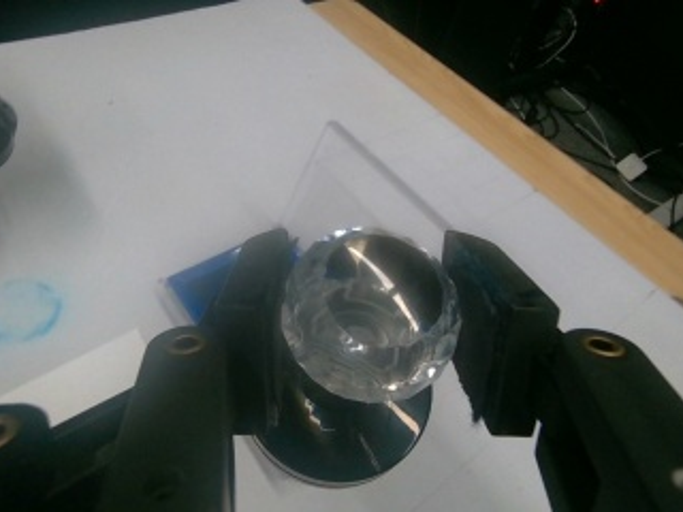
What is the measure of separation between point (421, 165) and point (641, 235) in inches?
8.25

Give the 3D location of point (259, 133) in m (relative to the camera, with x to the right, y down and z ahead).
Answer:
(-0.072, -0.107, 0.401)

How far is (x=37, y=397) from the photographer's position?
24.2cm

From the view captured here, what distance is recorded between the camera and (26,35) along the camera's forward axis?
0.45 m

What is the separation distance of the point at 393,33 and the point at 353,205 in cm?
40.3

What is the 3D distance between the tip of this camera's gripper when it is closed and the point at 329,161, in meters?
0.18

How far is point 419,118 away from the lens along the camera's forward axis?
0.45 m

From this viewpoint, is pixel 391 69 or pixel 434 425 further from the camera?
pixel 391 69

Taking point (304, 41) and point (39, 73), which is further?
point (304, 41)

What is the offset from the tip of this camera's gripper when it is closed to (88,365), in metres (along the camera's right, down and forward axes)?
(-0.149, 0.056, 0.144)

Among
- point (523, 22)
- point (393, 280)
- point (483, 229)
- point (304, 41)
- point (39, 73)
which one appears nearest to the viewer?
point (393, 280)

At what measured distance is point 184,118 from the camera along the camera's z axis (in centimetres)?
39.8

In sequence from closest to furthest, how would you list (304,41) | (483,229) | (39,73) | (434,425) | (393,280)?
(393,280) → (434,425) → (483,229) → (39,73) → (304,41)

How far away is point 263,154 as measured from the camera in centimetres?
38.6

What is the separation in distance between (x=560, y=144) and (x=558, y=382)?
1.81 metres

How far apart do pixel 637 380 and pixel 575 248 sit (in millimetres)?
344

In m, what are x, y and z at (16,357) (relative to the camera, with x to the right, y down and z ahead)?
(-0.183, 0.057, 0.253)

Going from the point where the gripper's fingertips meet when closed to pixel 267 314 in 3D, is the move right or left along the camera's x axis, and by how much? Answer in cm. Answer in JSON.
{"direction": "left", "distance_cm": 1.8}

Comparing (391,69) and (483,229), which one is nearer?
(483,229)

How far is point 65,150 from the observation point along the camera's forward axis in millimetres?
355

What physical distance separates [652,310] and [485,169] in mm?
170

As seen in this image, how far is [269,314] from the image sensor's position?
0.264 ft

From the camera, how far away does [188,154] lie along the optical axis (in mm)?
372

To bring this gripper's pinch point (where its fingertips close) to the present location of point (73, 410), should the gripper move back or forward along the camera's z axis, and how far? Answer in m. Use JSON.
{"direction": "forward", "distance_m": 0.129}

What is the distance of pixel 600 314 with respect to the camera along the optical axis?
1.103 feet

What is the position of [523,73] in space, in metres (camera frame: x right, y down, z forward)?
(0.673, -0.675, 1.726)

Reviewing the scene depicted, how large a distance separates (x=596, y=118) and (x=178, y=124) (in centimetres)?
181.1
